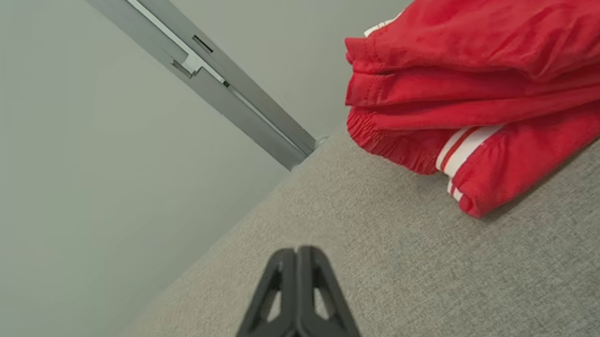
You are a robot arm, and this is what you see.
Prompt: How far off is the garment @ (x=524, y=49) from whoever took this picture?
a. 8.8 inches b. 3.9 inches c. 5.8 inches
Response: a. 8.8 inches

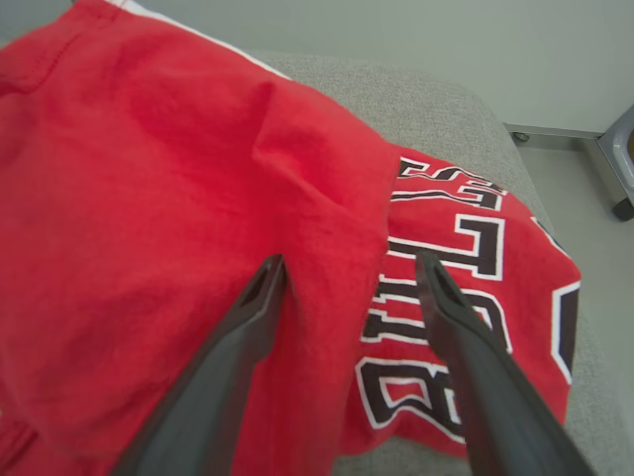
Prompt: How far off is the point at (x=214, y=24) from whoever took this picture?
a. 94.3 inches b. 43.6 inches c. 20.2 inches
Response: c. 20.2 inches

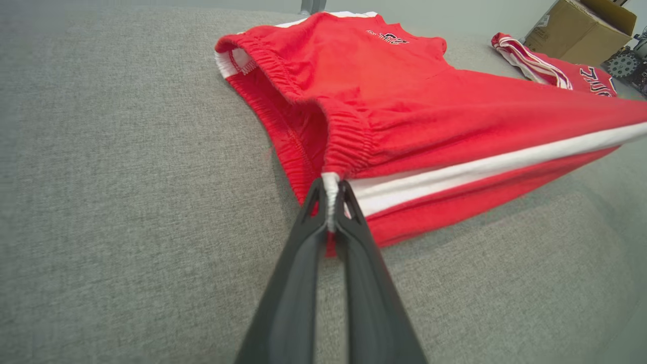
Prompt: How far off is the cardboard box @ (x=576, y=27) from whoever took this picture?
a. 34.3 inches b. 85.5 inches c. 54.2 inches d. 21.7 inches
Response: a. 34.3 inches

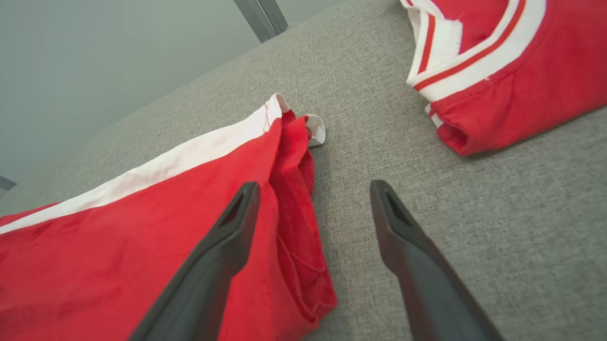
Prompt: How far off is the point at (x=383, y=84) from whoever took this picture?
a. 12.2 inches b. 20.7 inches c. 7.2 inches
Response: c. 7.2 inches

